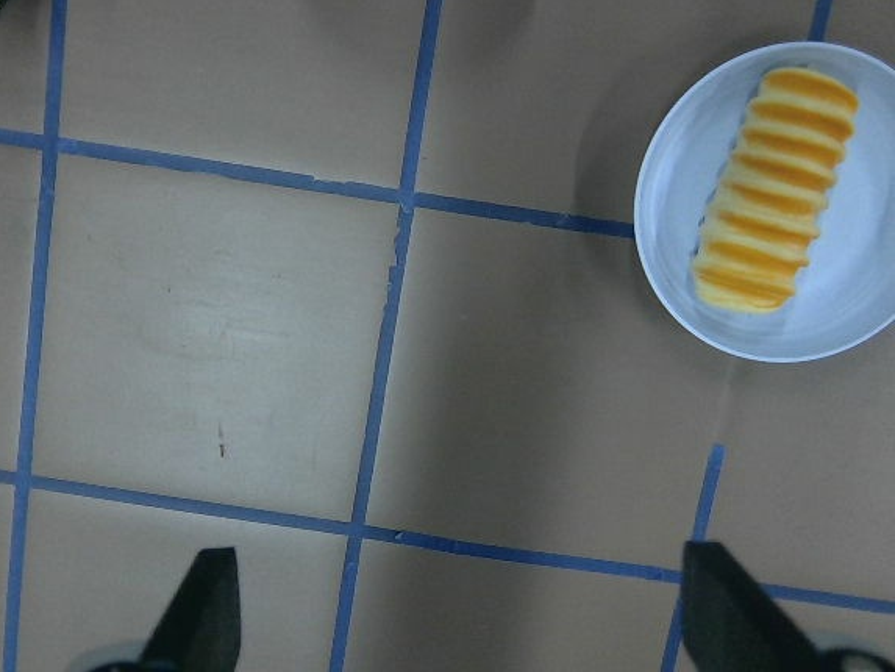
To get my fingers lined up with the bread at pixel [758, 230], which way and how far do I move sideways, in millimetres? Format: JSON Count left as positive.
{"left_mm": -204}

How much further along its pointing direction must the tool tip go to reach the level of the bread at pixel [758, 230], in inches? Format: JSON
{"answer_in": 11.2}

